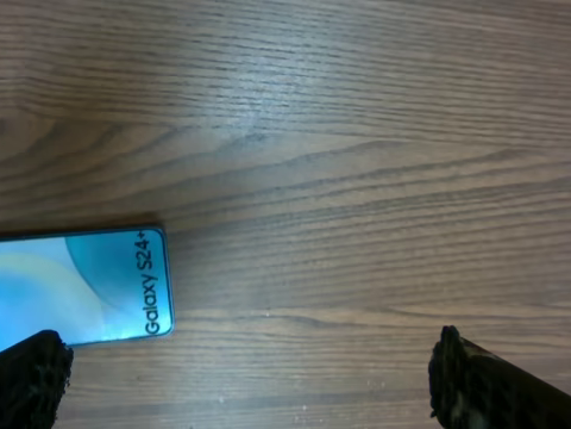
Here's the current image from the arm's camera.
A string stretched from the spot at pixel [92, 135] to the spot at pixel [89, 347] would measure 13.8 cm.
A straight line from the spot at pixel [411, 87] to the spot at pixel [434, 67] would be 2.0 cm long.
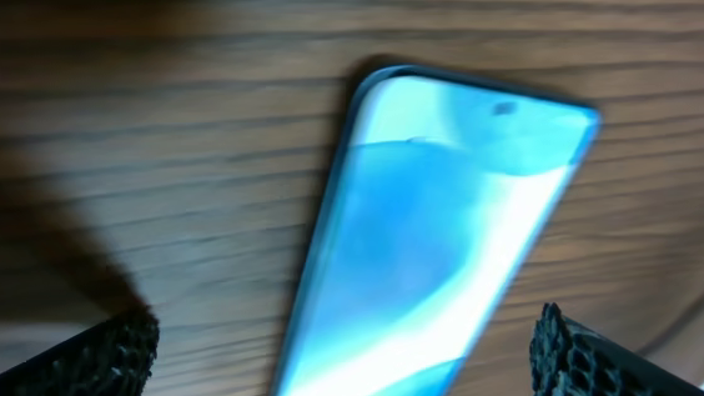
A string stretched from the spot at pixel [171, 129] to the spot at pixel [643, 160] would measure 16.1 cm.
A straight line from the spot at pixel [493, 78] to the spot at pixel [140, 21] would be 7.8 cm long.
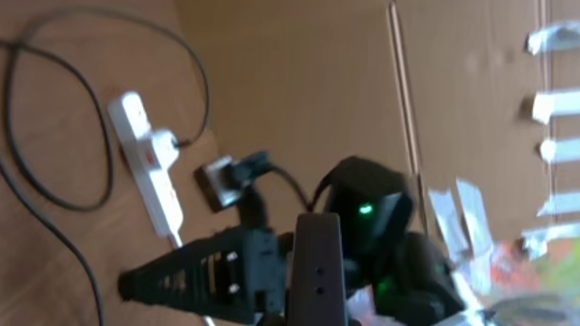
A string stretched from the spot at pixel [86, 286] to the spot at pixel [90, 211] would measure 8.6 cm.
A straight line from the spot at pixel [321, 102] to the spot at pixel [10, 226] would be 68.1 cm long.
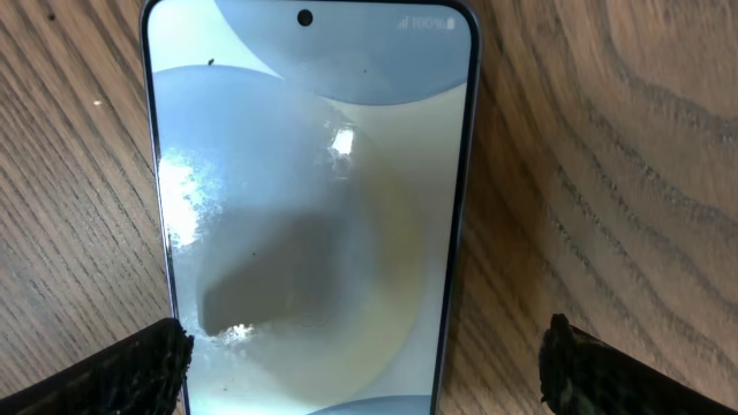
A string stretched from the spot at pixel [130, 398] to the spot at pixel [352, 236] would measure 5.8 cm.
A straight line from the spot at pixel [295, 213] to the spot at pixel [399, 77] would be 4.0 cm long.
